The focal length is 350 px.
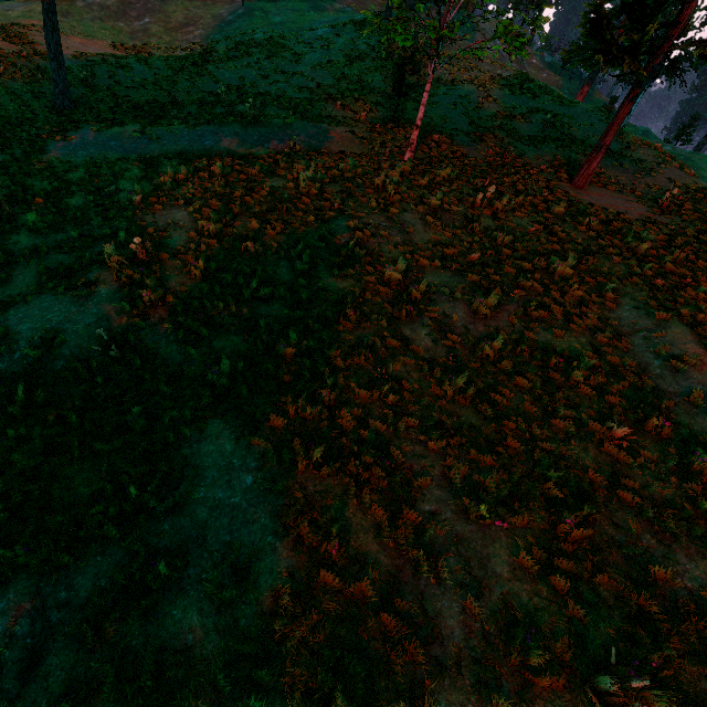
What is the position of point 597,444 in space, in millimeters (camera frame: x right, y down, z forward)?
(4134, 1547, 6000)

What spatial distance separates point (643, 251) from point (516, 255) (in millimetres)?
4337

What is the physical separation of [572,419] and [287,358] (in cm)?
546

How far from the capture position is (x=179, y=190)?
11.8 m

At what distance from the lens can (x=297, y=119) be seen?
16234 millimetres

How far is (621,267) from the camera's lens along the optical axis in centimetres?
995

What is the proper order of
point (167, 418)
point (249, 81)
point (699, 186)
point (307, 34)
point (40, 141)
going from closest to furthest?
point (167, 418) < point (40, 141) < point (699, 186) < point (249, 81) < point (307, 34)

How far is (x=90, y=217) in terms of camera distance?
10.7 meters

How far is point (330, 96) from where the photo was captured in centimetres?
2036

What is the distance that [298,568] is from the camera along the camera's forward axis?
193 inches

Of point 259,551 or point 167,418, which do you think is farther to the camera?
point 167,418

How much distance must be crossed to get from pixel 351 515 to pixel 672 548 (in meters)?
4.56

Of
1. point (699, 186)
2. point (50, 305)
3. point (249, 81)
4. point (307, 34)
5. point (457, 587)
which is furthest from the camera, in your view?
point (307, 34)

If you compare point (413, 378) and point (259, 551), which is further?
point (413, 378)

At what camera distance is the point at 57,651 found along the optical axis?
4.50 metres

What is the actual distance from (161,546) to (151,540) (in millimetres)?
170

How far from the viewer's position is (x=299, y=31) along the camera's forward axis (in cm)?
3014

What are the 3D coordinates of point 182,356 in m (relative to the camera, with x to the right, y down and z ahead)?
(-3.47, 0.06, 7.19)

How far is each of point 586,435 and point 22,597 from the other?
28.6 ft

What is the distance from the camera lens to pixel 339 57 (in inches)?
966

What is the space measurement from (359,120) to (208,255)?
14133mm

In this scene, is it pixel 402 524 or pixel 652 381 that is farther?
pixel 652 381

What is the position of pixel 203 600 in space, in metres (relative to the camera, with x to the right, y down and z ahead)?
(-2.01, 3.32, 4.76)
